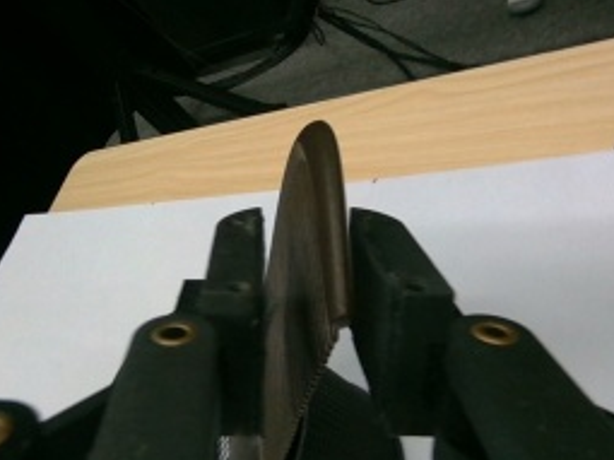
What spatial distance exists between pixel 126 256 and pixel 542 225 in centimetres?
29.7

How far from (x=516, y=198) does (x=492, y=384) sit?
0.23 metres

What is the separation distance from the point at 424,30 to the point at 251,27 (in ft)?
1.71

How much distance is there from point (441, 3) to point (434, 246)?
1271 millimetres

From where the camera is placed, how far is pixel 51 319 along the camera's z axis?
1.352 ft

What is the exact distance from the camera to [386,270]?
0.08 meters

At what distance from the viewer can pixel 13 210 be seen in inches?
49.02

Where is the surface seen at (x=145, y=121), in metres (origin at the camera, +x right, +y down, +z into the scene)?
(-0.521, -0.350, 1.643)

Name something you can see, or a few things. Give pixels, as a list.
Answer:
- dark comb [307,304]

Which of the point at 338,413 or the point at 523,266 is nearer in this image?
the point at 338,413

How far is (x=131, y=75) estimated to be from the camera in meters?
1.41

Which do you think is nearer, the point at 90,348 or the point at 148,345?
the point at 148,345

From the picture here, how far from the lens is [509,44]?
3.901ft

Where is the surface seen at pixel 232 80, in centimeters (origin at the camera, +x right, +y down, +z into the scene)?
(-23.9, -47.6, 164.4)

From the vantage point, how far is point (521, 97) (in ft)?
1.08

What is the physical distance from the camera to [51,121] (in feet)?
4.48

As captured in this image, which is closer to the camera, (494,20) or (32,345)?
(32,345)

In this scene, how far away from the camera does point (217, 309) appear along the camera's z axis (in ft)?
0.25
